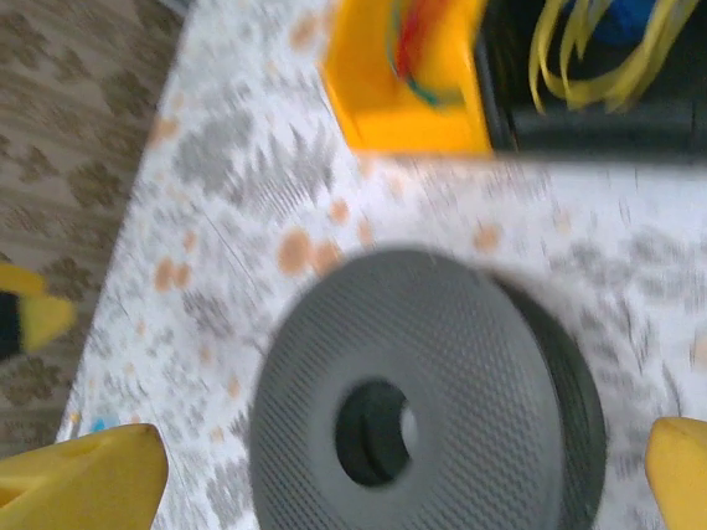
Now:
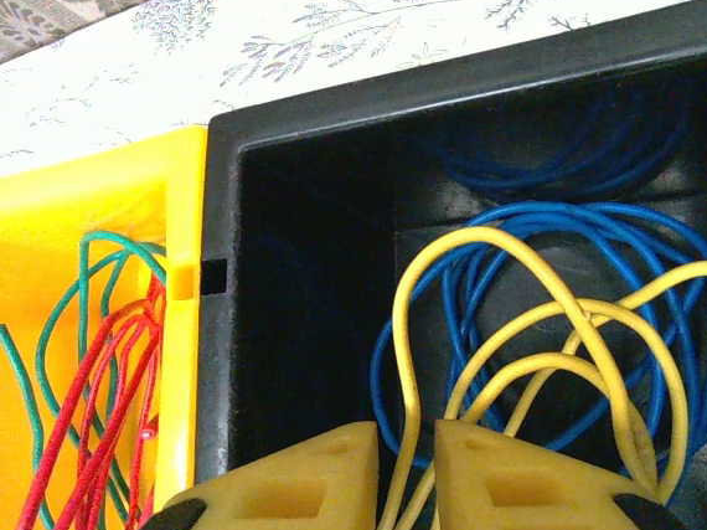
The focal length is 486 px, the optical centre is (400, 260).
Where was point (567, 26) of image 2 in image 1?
out of view
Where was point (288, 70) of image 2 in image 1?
out of view
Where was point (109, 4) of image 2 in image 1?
out of view
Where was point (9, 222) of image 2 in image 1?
out of view
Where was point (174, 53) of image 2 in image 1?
out of view
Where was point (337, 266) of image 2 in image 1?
out of view
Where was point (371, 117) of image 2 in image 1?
out of view
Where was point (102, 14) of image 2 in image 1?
out of view
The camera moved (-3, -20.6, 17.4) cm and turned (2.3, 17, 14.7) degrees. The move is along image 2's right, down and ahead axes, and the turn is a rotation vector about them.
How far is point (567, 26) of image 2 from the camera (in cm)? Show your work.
Same point in image 1: out of view, so can't triangulate
Depth by eye: about 15.5 cm
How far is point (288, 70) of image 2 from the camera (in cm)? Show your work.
Same point in image 1: out of view, so can't triangulate
Depth by eye: about 19.7 cm
